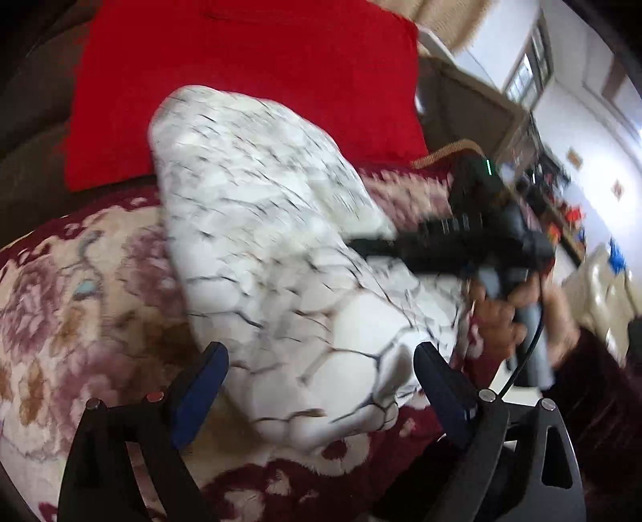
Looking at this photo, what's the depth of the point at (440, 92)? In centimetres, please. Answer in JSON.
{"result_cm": 65.9}
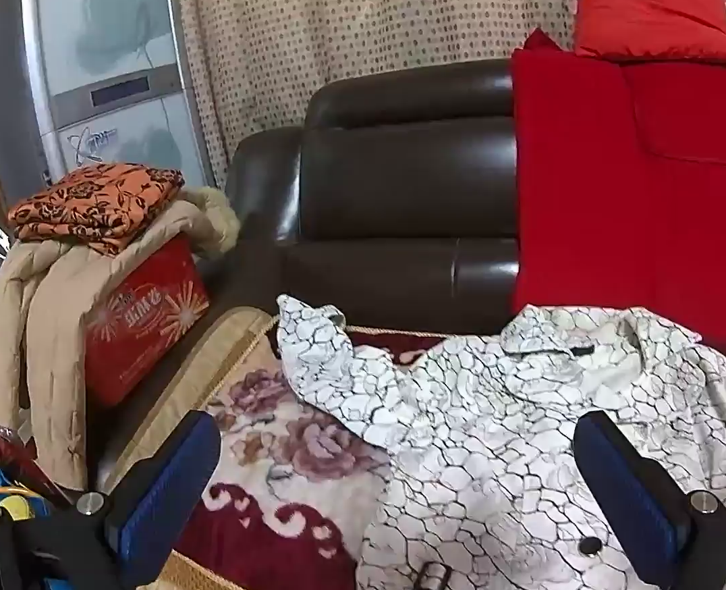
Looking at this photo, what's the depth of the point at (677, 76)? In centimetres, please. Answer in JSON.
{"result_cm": 51.6}
